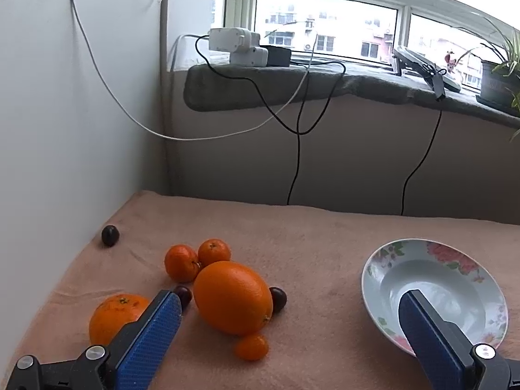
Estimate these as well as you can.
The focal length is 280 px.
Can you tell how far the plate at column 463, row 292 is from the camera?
286 mm
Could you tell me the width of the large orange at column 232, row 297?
73 mm
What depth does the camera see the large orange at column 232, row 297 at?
225 mm
